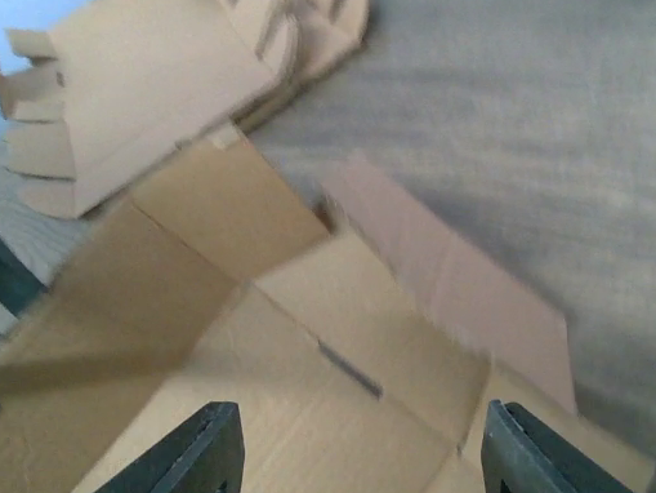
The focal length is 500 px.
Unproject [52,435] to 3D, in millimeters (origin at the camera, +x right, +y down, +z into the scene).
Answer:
(-88, 61, 164)

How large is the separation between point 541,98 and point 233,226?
18.4 cm

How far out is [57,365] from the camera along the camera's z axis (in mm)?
160

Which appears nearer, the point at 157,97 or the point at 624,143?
the point at 624,143

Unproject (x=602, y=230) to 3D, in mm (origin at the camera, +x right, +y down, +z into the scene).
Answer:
(117, -7, 207)

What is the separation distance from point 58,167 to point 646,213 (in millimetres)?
411

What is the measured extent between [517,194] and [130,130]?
31.3cm

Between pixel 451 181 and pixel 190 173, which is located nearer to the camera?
pixel 190 173

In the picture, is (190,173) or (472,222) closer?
(190,173)

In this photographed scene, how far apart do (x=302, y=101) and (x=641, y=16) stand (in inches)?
8.40

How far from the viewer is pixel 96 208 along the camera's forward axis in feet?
1.227

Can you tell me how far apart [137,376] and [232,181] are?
76mm

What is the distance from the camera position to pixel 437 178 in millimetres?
265

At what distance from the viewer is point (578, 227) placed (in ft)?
0.700

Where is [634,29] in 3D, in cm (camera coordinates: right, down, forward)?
(16.3, -11.6, 25.8)

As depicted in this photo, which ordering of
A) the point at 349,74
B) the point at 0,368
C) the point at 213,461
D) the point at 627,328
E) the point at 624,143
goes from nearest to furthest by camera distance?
the point at 213,461, the point at 0,368, the point at 627,328, the point at 624,143, the point at 349,74

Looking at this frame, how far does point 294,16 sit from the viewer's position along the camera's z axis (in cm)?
37.2

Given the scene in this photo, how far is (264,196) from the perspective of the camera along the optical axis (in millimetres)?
173

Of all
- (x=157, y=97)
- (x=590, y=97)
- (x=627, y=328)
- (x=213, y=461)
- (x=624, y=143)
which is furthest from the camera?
(x=157, y=97)

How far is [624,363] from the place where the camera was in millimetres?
176

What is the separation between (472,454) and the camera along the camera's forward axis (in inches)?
7.23

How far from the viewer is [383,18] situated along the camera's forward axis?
37.4cm

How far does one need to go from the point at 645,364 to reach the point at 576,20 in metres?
0.206
